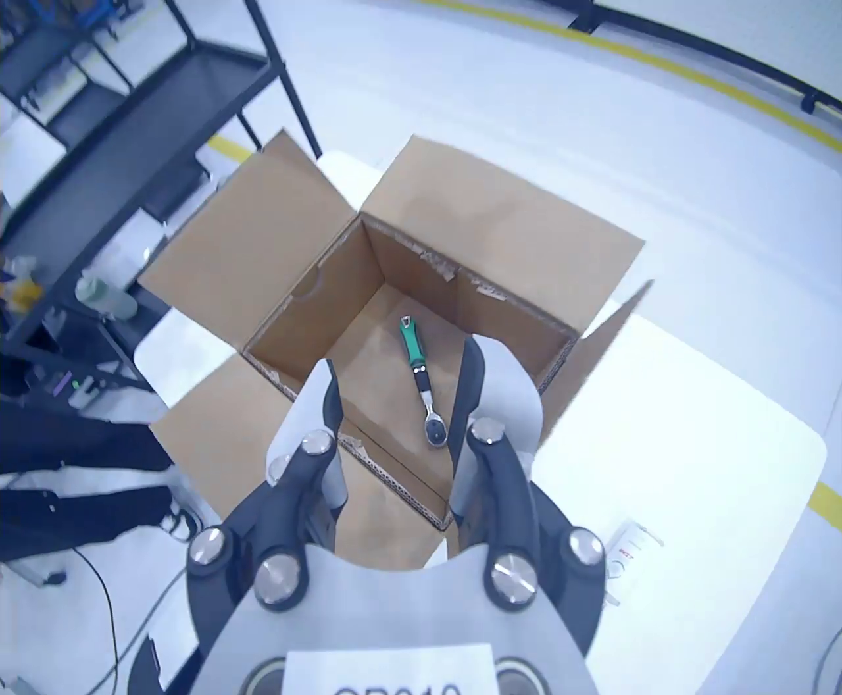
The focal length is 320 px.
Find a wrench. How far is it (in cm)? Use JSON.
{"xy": [422, 376], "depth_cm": 46.4}
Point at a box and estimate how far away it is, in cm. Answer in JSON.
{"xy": [499, 217], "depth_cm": 36.2}
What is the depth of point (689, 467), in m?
0.39
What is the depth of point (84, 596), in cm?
97.0
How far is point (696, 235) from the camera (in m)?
1.27
